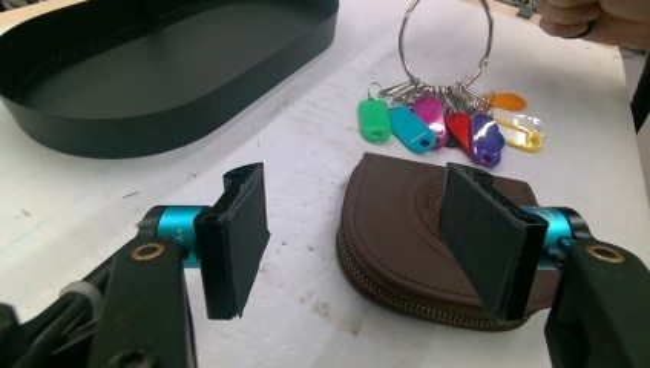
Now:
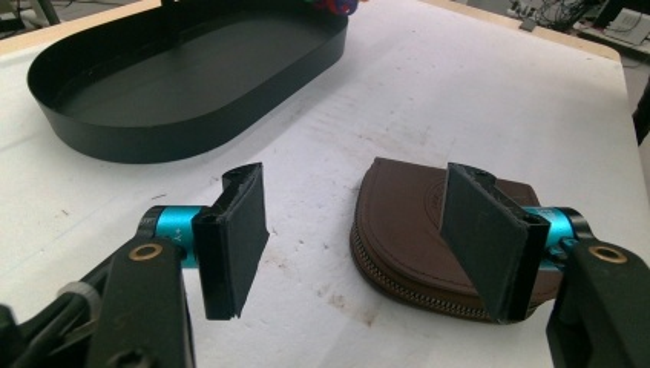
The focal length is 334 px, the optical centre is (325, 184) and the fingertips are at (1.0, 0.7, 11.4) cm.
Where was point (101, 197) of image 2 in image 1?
[67, 195]
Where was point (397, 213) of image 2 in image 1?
[386, 214]
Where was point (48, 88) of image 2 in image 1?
[12, 75]
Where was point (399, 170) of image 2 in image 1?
[389, 167]
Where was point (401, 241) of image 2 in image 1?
[390, 245]
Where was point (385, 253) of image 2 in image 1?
[372, 258]
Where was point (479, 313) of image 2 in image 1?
[471, 322]
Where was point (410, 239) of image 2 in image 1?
[399, 243]
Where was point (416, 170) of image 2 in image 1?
[407, 167]
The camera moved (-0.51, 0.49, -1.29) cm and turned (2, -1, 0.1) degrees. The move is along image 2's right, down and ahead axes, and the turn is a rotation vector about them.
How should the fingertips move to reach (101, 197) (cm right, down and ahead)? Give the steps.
Same point in image 1: (67, 195)
Lens distortion: small
Without the rotation = (67, 195) rotated by (-2, 1, -0.1) degrees = (76, 207)
Parallax in x = 76 - 101 = -25 px
Pixels from centre = 76 - 325 = -249 px
Depth = (focal length * move right - pixels from centre * move ahead) / parallax = (334 * (-0.51) - (-249) * (-1.29)) / (-25) = (-170.34 - 321.21) / (-25) = -491.55 / (-25) = 19.7 cm
Right of the camera = (x - centre x) * depth / focal length = (101 - 325) * 19.7 / 334 = -13.2 cm
Down from the camera = (y - centre y) * depth / focal length = (197 - 184) * 19.7 / 334 = 0.8 cm
From the fingertips = (right, down, depth) - fingertips = (-13.2, 0.8, 19.7) - (1.0, 0.7, 11.4) = (-14.2, 0.1, 8.3) cm
Would closing now pinch that exact spot? no
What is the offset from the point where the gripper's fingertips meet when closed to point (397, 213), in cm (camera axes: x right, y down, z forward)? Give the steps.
Same point in image 1: (386, 214)
Lens distortion: small
Without the rotation = (386, 214) rotated by (-2, 1, -0.1) degrees = (392, 226)
Parallax in y = 226 - 213 = 13 px
Pixels from centre = 226 - 184 = 42 px
Depth = (focal length * move down - pixels from centre * move ahead) / parallax = (334 * 0.49 - 42 * (-1.29)) / 13 = (163.66 - (-54.18)) / 13 = 217.84 / 13 = 16.8 cm
Right of the camera = (x - centre x) * depth / focal length = (397 - 325) * 16.8 / 334 = 3.6 cm
Down from the camera = (y - centre y) * depth / focal length = (213 - 184) * 16.8 / 334 = 1.5 cm
From the fingertips = (right, down, depth) - fingertips = (3.6, 1.5, 16.8) - (1.0, 0.7, 11.4) = (2.6, 0.8, 5.4) cm
Would closing now pinch that exact spot? no
